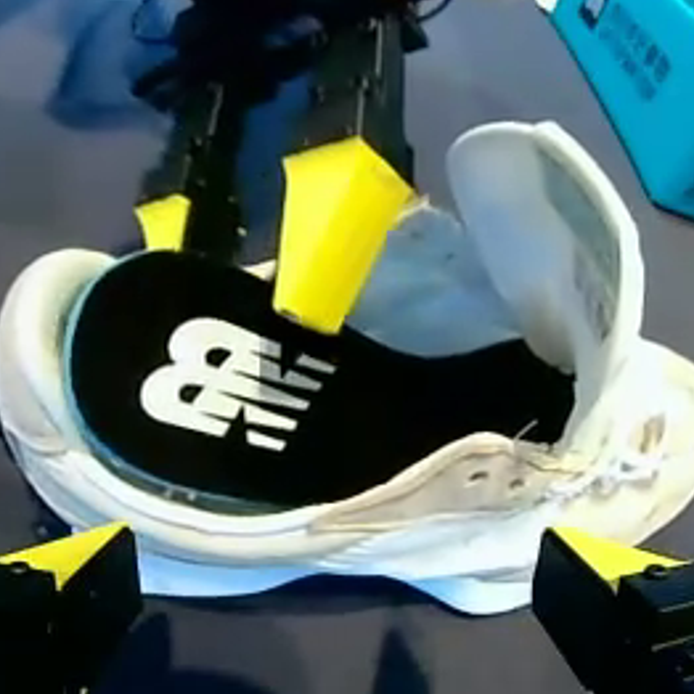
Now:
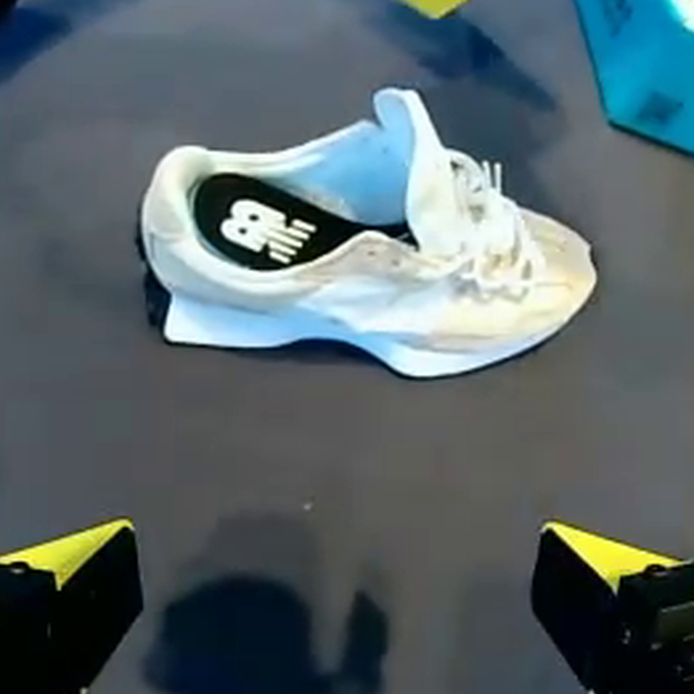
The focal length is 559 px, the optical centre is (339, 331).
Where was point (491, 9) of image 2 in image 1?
[485, 78]
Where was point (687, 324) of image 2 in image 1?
out of view
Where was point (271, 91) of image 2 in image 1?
hidden
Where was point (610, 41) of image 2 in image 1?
[641, 105]
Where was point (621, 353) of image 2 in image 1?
out of view
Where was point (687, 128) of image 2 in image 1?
out of view
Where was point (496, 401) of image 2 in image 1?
hidden
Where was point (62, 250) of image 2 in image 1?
out of view
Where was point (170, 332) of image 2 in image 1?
hidden
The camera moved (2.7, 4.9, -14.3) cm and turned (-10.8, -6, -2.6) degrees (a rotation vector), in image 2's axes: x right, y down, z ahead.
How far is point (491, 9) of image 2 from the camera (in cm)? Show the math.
Match in image 1: (485, 78)
Lens distortion: too large to triangulate
Estimated depth ≈ 52.8 cm
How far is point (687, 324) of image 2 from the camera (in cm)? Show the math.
Match in image 1: out of view, so can't triangulate
Estimated depth ≈ 40.1 cm
